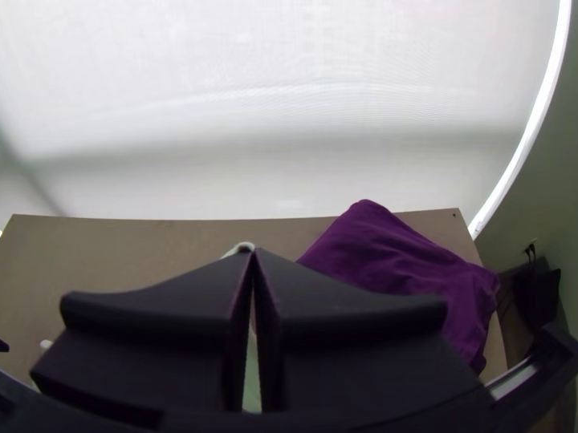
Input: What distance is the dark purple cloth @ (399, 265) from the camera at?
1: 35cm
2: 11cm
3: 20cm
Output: 1
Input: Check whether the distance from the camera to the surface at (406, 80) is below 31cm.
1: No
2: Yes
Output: 1
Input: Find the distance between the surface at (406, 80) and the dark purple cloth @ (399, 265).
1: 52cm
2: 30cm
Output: 2
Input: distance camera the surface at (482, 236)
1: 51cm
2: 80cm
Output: 2
